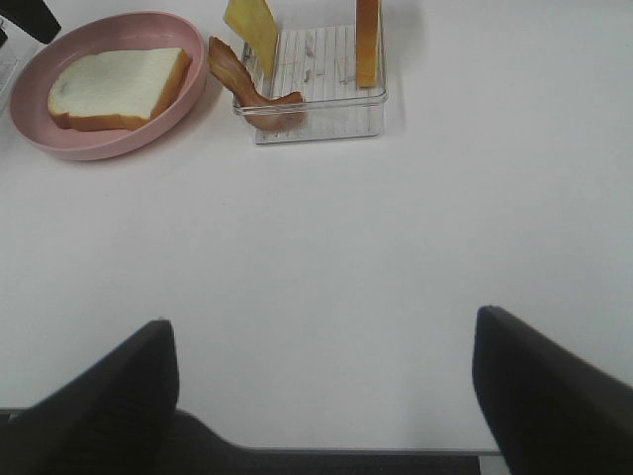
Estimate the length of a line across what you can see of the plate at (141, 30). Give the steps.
Actual span ≈ 19.9 cm
Edge pixels: (20, 132), (202, 40)
Apparent span = √((202 − 20)² + (132 − 40)²) = 204 px
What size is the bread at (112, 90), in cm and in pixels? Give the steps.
Actual span ≈ 13.1 cm
Edge pixels: (49, 94), (180, 86)
Apparent span = √((180 − 49)² + (94 − 86)²) = 131 px
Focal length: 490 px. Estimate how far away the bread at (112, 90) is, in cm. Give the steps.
Depth = focal length × actual span ÷ apparent span = 490 × 13.1 ÷ 131 = 49.0 cm
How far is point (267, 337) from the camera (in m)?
0.35
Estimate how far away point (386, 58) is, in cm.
50.5
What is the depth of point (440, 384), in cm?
31.8
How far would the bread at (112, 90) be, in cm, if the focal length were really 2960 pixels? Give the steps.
Depth = focal length × actual span ÷ apparent span = 2960 × 13.1 ÷ 131 = 296.0 cm
